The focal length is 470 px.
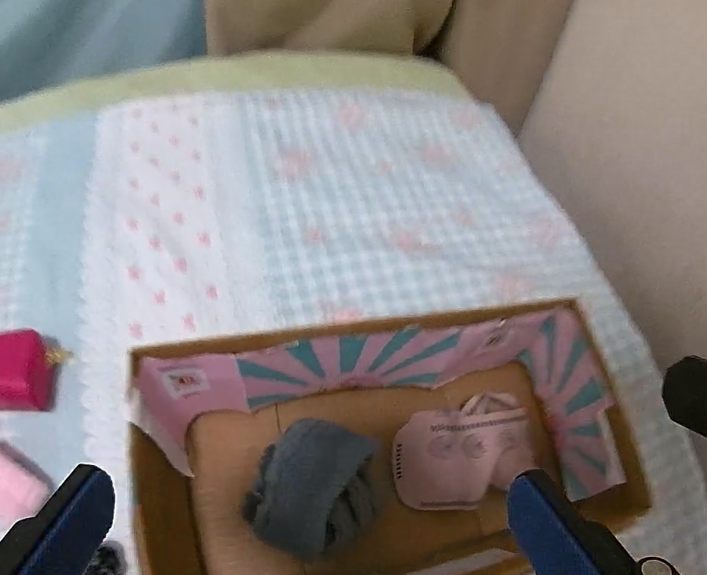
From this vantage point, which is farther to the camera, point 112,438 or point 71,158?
point 71,158

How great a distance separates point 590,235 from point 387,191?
387 mm

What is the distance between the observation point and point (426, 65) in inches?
27.26

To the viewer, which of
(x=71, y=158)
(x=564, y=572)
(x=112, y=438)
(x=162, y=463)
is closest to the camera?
(x=564, y=572)

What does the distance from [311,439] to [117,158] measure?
0.410 meters

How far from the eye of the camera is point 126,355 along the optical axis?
356 mm

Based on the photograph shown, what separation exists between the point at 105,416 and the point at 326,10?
62.2 cm

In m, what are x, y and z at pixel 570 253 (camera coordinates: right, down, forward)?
(0.265, -0.047, 0.517)

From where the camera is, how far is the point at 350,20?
615 mm

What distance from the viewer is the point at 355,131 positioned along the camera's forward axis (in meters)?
0.565

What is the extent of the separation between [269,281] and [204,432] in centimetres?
15.4

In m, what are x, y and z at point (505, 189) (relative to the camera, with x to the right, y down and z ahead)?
(0.197, -0.130, 0.564)

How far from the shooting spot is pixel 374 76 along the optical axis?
2.094 feet

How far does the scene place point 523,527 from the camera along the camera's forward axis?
0.313ft

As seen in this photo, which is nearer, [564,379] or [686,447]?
[564,379]

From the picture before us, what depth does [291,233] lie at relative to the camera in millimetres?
458

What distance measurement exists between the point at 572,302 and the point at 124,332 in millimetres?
376

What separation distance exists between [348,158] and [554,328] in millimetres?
315

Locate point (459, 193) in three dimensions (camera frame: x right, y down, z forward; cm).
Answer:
(12.8, -11.5, 53.9)

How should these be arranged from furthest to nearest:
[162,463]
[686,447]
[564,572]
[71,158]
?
1. [71,158]
2. [686,447]
3. [162,463]
4. [564,572]

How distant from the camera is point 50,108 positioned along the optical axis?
52.3cm

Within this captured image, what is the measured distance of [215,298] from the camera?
1.318 feet
